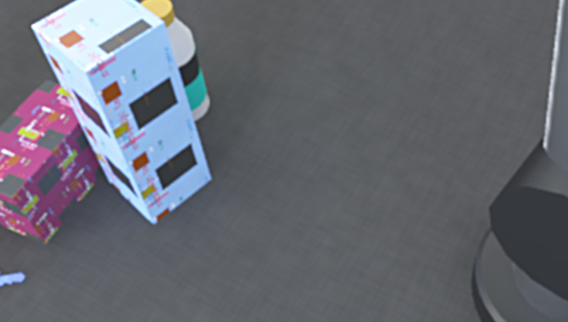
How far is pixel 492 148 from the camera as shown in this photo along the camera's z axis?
649 mm

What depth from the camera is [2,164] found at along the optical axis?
1.959ft

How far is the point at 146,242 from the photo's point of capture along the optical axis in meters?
0.626

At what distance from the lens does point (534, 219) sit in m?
0.412

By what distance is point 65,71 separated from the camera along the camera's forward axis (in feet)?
1.706
